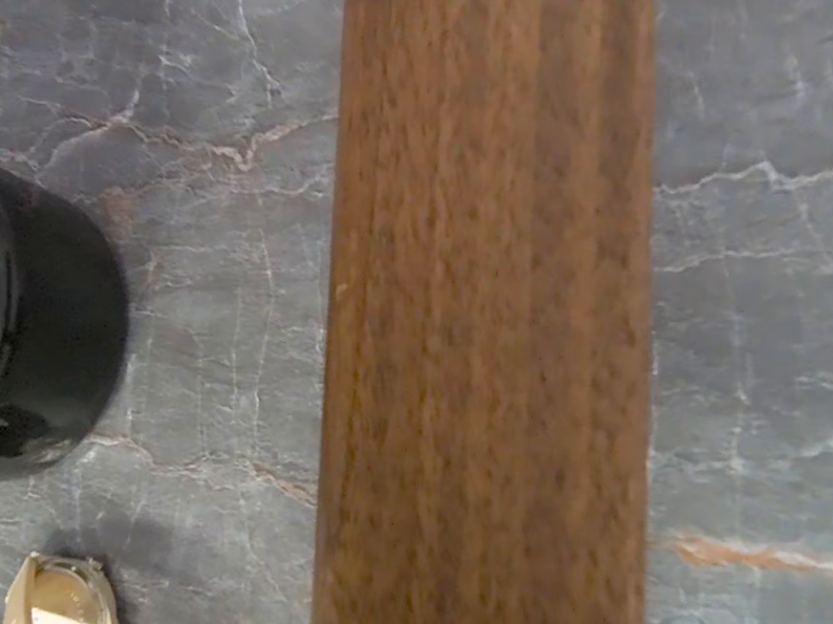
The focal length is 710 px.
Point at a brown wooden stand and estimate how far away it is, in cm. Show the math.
Position in the image: (483, 297)
Edges: (324, 378), (649, 383)
Apparent span = √((649 - 324)² + (383 - 378)²) = 325 px
True span ≈ 4.7 cm
Distance = focal length · true span / apparent span = 710 · 4.7 / 325 = 10.3 cm
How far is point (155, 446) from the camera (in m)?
0.220
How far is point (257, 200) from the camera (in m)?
0.216
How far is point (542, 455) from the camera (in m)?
0.102
